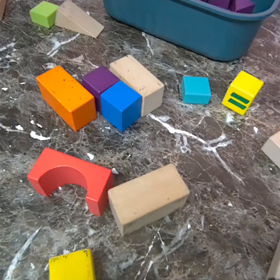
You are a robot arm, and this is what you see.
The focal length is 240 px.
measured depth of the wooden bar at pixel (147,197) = 7.1 in.
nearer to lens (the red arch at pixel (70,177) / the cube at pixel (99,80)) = The red arch.
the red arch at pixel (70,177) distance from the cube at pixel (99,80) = 4.0 in.
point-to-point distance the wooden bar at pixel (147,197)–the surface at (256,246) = 4.0 in.
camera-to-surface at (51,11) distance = 13.6 in.
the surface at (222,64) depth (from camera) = 12.9 in.
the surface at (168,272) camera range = 7.0 in.
